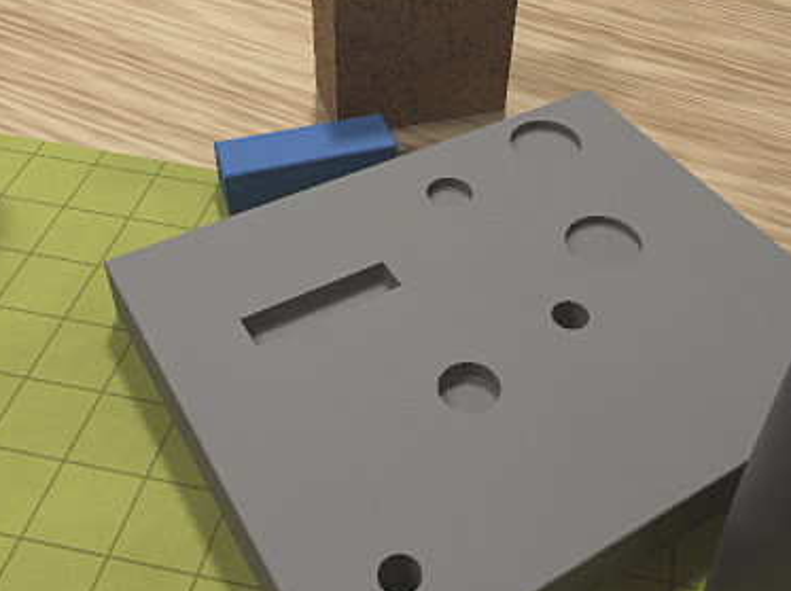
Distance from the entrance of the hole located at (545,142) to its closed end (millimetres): 4 millimetres
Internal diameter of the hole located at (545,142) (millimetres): 26 millimetres
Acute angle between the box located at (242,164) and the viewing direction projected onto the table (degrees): 71 deg
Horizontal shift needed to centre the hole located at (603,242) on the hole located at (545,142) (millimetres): 53 millimetres
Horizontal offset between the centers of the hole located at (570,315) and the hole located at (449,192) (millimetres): 64 millimetres
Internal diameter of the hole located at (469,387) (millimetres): 18 millimetres
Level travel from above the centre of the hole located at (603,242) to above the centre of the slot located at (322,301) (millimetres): 93 millimetres
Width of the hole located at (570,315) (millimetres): 11 millimetres
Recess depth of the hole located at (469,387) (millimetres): 6 millimetres
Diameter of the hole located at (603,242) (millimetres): 25 millimetres
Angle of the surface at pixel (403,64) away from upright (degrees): 0 deg
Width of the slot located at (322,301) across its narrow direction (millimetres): 12 millimetres
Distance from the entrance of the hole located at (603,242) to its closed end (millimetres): 3 millimetres
